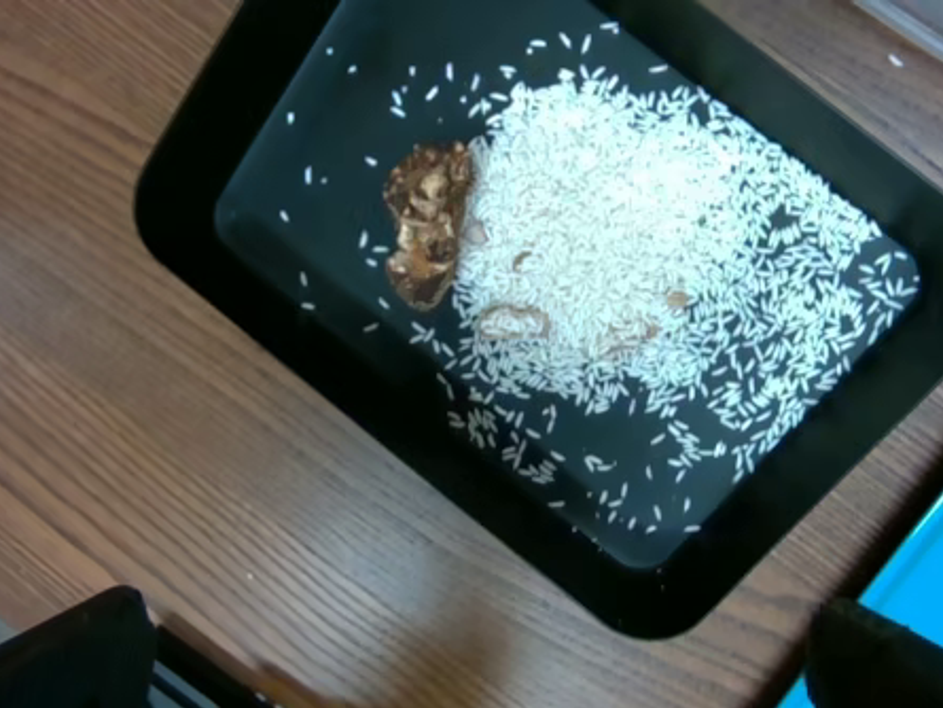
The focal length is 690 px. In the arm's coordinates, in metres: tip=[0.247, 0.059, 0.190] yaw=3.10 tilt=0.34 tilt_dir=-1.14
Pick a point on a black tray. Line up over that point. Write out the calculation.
Black tray: at (653, 583)
Where the gripper would land: (557, 396)
Gap right in the image ≈ 0.042 m
Gap up in the image ≈ -0.077 m
Image right, in the arm's axes = (cos(yaw), sin(yaw)) = (cos(3.10), sin(3.10)) = (-0.999, 0.042)
Image up, in the arm's axes = (-sin(yaw), cos(yaw)) = (-0.042, -0.999)
Move = gap right × image right + gap up × image up = 0.042 × (-0.999, 0.042) + (-0.077) × (-0.042, -0.999) = (-0.039, 0.079) m
Target = tip + move = (0.247, 0.059) + (-0.039, 0.079) = (0.208, 0.138) m
Length of the move = √((-0.039)² + 0.079²) = 0.088 m
Lined up to begin with (within 0.02 m)? 0.088 ≥ 0.02, so no
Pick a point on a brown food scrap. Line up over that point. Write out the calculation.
Brown food scrap: at (431, 179)
Where the gripper would land: (557, 396)
Gap right in the image ≈ -0.047 m
Gap up in the image ≈ 0.084 m
Image right, in the arm's axes = (cos(yaw), sin(yaw)) = (cos(3.10), sin(3.10)) = (-0.999, 0.042)
Image up, in the arm's axes = (-sin(yaw), cos(yaw)) = (-0.042, -0.999)
Move = gap right × image right + gap up × image up = -0.047 × (-0.999, 0.042) + 0.084 × (-0.042, -0.999) = (0.043, -0.086) m
Target = tip + move = (0.247, 0.059) + (0.043, -0.086) = (0.290, -0.027) m
Length of the move = √(0.043² + (-0.086)²) = 0.096 m
Lined up to begin with (within 0.02 m)? 0.096 ≥ 0.02, so no
